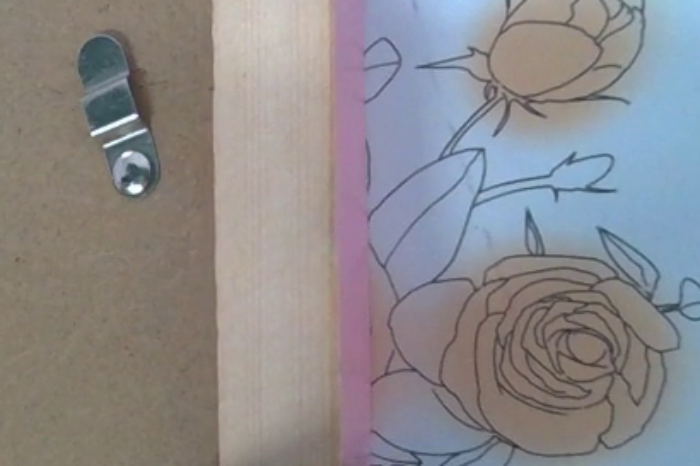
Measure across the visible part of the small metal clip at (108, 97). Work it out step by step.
Actual span ≈ 2.4 cm
Edge pixels: (90, 39), (140, 195)
Span in pixels = √((140 - 90)² + (195 - 39)²) = 164 px
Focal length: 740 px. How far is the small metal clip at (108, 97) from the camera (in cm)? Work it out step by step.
Distance = focal length · actual span / span in pixels = 740 · 2.4 / 164 = 10.8 cm
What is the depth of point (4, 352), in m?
0.114
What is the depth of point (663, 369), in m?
0.089
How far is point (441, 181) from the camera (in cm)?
9.8
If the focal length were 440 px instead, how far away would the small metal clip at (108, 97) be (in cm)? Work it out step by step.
Distance = focal length · actual span / span in pixels = 440 · 2.4 / 164 = 6.4 cm
